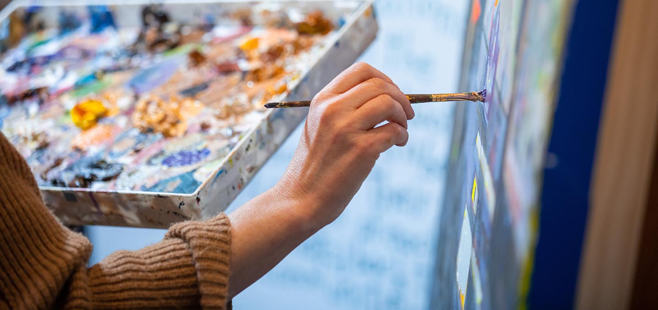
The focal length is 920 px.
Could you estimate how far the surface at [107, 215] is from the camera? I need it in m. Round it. Roughly 0.93 m from the viewpoint.
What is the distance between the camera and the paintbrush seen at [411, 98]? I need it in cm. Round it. The paintbrush seen at [411, 98] sits about 81 cm away.
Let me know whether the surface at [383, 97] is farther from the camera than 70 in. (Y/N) N
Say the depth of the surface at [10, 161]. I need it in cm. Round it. That's 76 cm.
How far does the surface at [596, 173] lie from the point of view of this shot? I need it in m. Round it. 0.58 m from the camera.
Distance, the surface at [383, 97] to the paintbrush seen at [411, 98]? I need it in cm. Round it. Around 5 cm.
